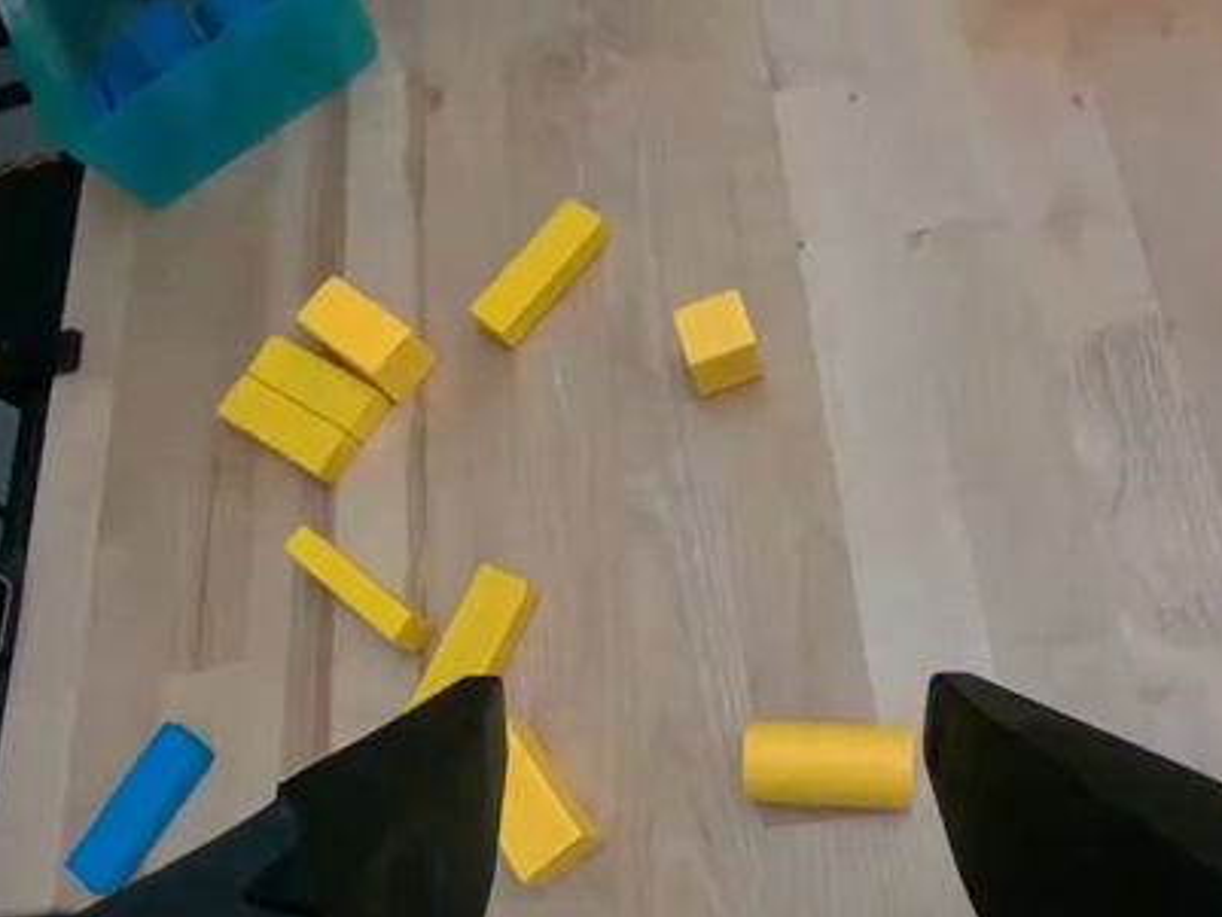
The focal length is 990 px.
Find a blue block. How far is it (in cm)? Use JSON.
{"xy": [159, 781], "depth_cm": 43.6}
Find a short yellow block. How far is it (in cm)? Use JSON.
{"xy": [358, 589], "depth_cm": 42.7}
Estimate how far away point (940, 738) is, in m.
0.10
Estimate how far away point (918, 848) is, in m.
0.36
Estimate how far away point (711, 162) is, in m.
0.48
